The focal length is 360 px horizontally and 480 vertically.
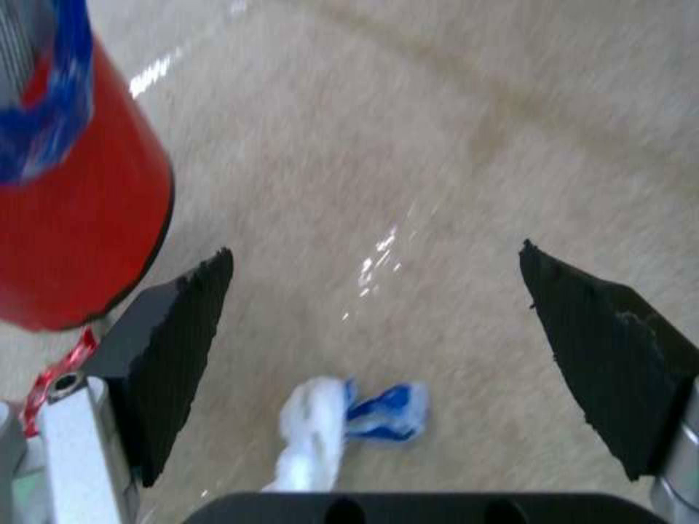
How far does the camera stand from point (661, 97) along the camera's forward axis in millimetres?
438

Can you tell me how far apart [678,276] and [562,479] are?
19.5cm

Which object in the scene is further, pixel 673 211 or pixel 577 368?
pixel 673 211

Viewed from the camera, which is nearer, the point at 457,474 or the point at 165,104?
the point at 457,474

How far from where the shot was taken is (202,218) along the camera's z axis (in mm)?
519

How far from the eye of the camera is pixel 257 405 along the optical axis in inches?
14.64

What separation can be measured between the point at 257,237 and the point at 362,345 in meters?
0.19

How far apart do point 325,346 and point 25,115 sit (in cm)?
27.5

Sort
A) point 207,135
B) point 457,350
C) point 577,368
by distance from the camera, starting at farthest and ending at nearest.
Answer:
point 207,135 → point 457,350 → point 577,368

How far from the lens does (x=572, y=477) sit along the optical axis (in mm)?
285

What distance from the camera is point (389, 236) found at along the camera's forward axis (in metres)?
0.43

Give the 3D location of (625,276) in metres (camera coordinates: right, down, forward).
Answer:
(0.272, 0.011, 0.348)

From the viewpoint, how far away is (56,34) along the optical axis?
201 millimetres

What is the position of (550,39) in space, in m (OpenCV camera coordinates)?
(0.301, -0.252, 0.531)

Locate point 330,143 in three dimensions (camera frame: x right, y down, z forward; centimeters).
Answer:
(-3.0, -13.3, 53.1)

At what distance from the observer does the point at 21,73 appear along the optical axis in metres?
0.19

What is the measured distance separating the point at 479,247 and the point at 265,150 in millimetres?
343

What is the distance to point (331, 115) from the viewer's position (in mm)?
561

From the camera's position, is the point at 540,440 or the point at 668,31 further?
the point at 668,31

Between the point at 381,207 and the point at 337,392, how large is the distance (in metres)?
0.20

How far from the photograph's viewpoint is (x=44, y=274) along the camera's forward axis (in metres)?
0.25

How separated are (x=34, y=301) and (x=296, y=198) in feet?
0.98

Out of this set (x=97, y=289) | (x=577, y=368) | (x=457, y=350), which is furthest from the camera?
(x=457, y=350)
